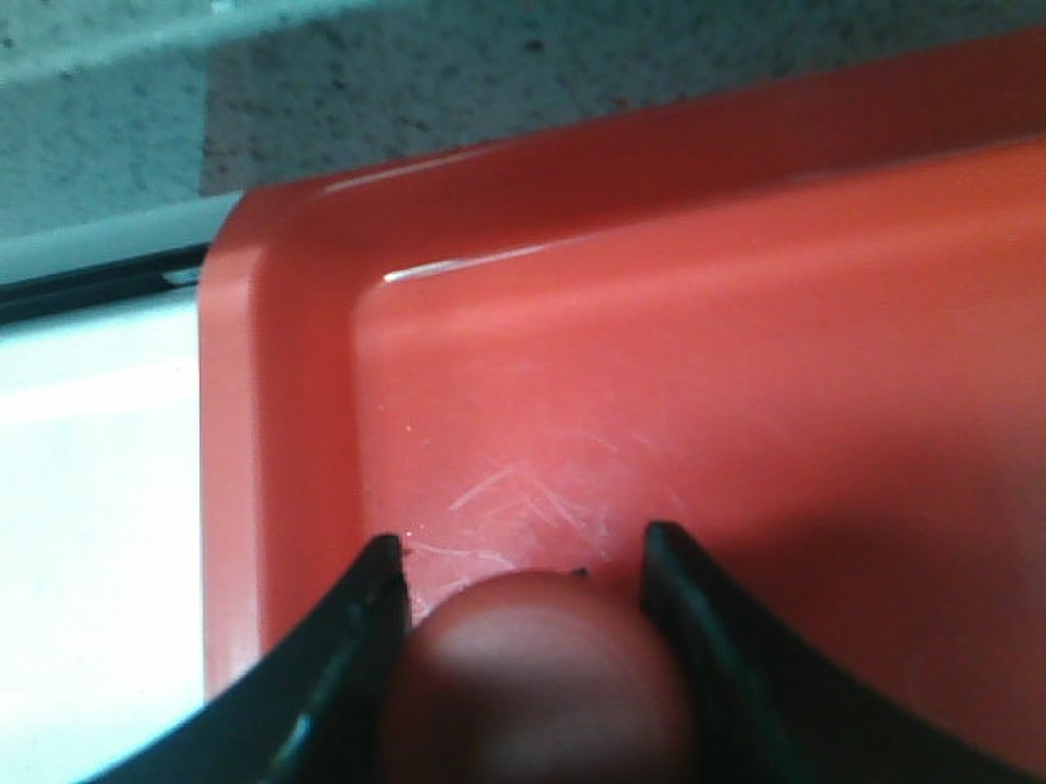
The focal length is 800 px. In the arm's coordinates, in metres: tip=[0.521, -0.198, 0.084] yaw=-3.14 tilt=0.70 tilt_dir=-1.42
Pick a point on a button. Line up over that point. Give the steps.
Button: at (540, 686)
Spot straight below the gripper: (538, 594)
Offset right in the image ≈ 0.003 m
Offset up in the image ≈ -0.012 m
Image right, in the arm's axes = (cos(yaw), sin(yaw)) = (cos(-3.14), sin(-3.14)) = (-1.000, -0.002)
Image up, in the arm's axes = (-sin(yaw), cos(yaw)) = (0.002, -1.000)
Move = offset right * image right + offset up * image up = 0.003 * (-1.000, -0.002) + (-0.012) * (0.002, -1.000) = (-0.003, 0.012) m
New position = tip + move = (0.521, -0.198) + (-0.003, 0.012) = (0.518, -0.186) m
Distance to move = sqrt((-0.003)^2 + 0.012^2) = 0.012 m
Lined up before the move (within 0.02 m)? 0.012 < 0.02, so yes
